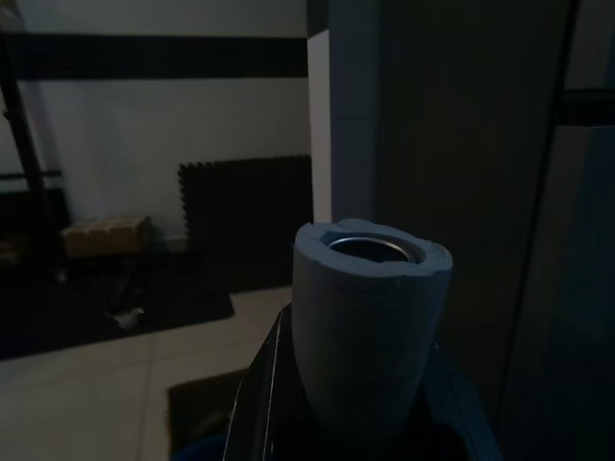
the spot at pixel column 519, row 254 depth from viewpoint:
0.556 meters
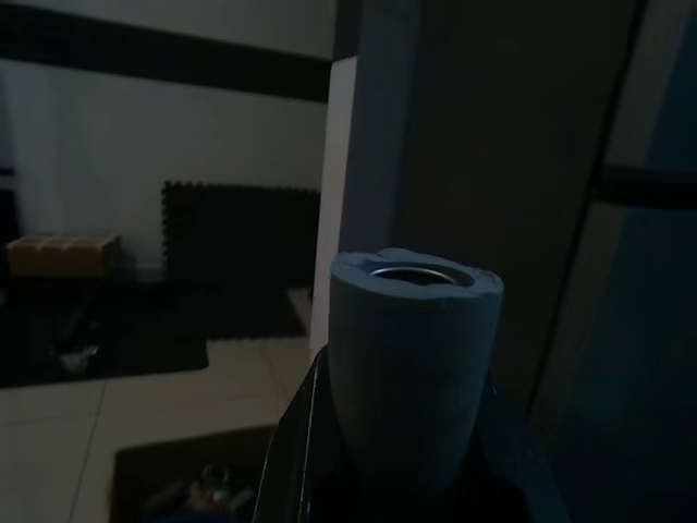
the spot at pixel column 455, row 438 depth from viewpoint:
0.066 meters
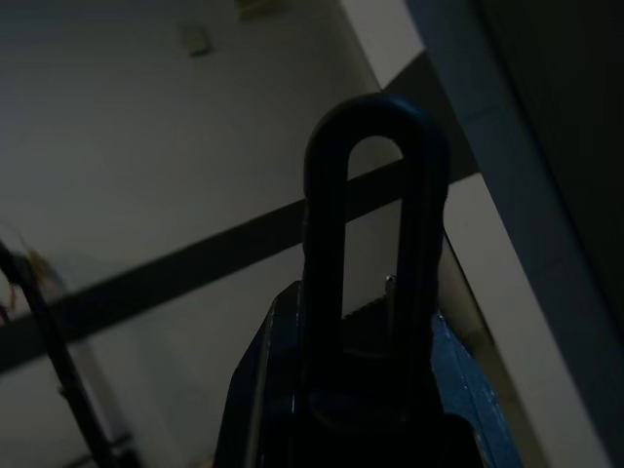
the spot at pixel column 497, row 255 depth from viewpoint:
0.700 meters
